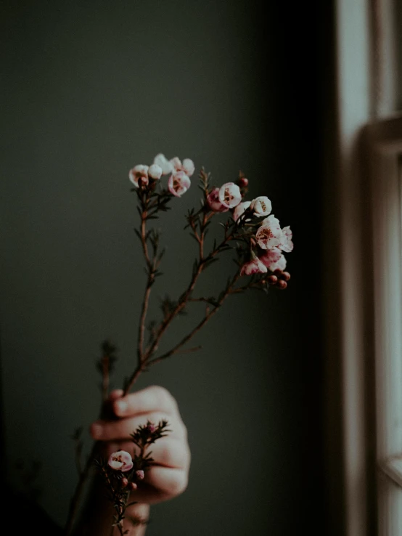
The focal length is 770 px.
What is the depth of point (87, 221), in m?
0.725
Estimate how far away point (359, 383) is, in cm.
69.7
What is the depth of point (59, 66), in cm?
70.4
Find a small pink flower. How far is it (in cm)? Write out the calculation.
Location: (269, 233)
Edge pixels: (266, 248), (272, 214)
Apparent size = √((272 - 266)² + (248 - 214)²) = 35 px
True size ≈ 2.4 cm
Distance = focal length × true size / apparent size = 770 × 2.4 / 35 = 52.8 cm
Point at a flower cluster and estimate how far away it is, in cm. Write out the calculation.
Location: (263, 229)
Edge pixels: (224, 184), (285, 285)
Apparent size = √((285 - 224)² + (285 - 184)²) = 118 px
True size ≈ 8.2 cm
Distance = focal length × true size / apparent size = 770 × 8.2 / 118 = 53.5 cm
